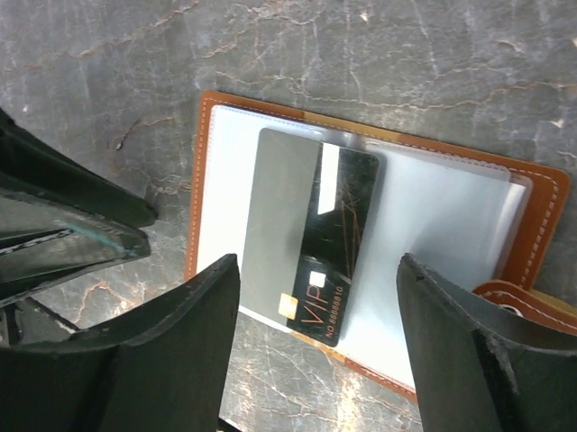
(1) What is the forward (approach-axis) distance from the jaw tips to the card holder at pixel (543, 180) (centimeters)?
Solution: about 0.8 centimeters
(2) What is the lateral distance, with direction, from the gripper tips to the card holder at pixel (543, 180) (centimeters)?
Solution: 7.4 centimeters right
